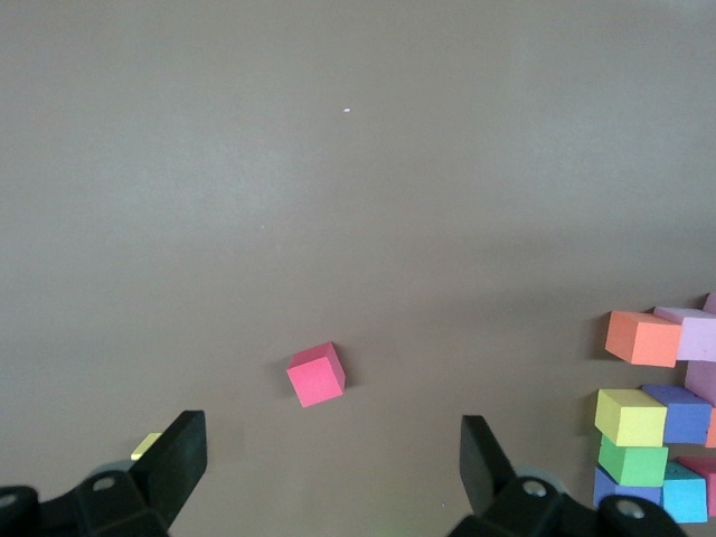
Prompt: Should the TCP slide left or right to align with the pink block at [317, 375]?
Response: left

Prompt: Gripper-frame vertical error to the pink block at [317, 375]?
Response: down: 11.3 cm

